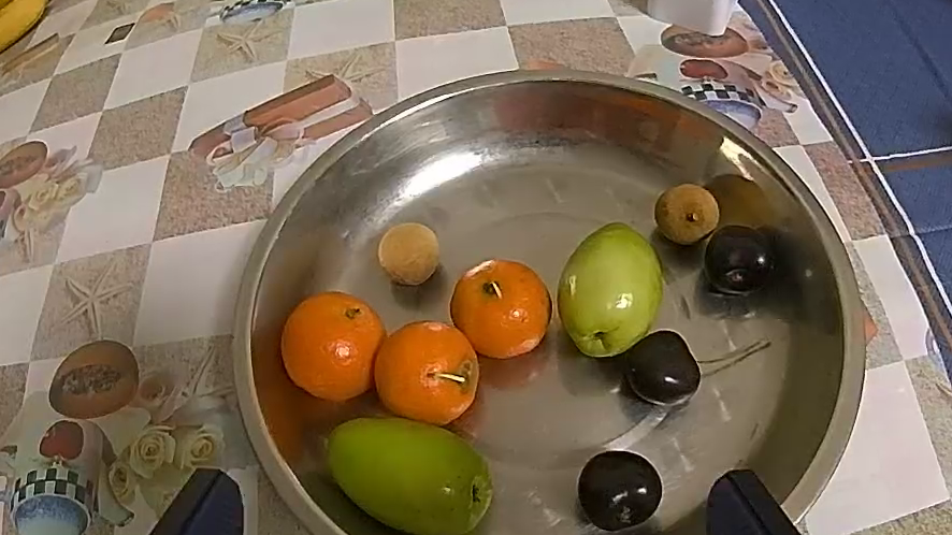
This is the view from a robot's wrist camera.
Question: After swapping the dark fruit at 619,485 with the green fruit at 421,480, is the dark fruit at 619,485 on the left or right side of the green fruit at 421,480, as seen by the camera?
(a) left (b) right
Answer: (a) left

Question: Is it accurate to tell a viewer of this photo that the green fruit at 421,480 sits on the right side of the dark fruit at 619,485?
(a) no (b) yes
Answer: (a) no

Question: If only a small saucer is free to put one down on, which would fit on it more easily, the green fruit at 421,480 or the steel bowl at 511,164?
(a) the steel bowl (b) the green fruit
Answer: (b) the green fruit

